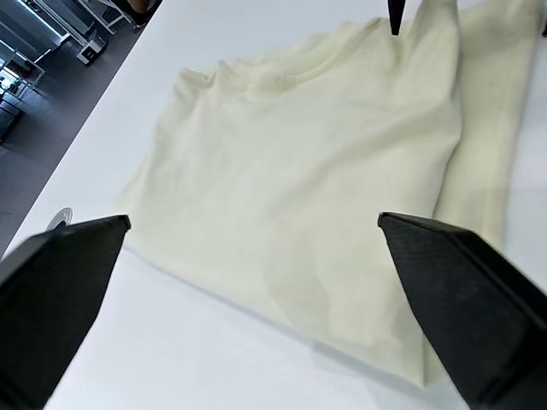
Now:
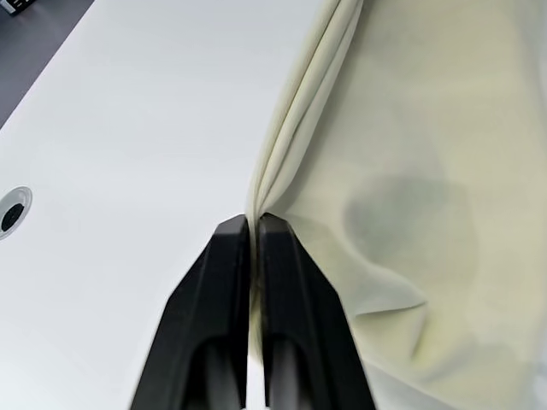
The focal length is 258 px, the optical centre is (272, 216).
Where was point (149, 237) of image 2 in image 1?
[147, 245]
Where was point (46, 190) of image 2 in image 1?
[85, 212]
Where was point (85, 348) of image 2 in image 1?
[95, 332]
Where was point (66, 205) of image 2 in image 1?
hidden
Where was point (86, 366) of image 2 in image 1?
[94, 345]
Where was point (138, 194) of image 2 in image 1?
[143, 211]
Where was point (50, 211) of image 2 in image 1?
hidden
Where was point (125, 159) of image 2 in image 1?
[138, 184]
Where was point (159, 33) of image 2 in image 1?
[172, 81]
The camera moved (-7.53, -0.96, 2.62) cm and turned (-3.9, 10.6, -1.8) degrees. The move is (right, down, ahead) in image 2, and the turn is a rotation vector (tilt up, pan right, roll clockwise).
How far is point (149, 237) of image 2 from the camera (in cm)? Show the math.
In image 1: (147, 245)
Lens distortion: small
Without the rotation = (147, 245) rotated by (3.9, -10.6, 1.8) degrees = (82, 224)
Disparity in x = 82 - 149 = -67 px
Pixels from centre = 82 - 272 = -190 px
Depth = (focal length * move right - pixels from centre * move ahead) / disparity = (258 * (-7.53) - (-190) * 2.62) / (-67) = (-1942.74 - (-497.8)) / (-67) = -1444.94 / (-67) = 21.6 cm
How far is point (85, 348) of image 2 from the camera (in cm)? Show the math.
In image 1: (95, 332)
Lens distortion: small
Without the rotation = (95, 332) rotated by (3.9, -10.6, 1.8) degrees = (17, 321)
Disparity in x = 17 - 85 = -68 px
Pixels from centre = 17 - 272 = -255 px
Depth = (focal length * move right - pixels from centre * move ahead) / disparity = (258 * (-7.53) - (-255) * 2.62) / (-68) = (-1942.74 - (-668.1)) / (-68) = -1274.64 / (-68) = 18.7 cm
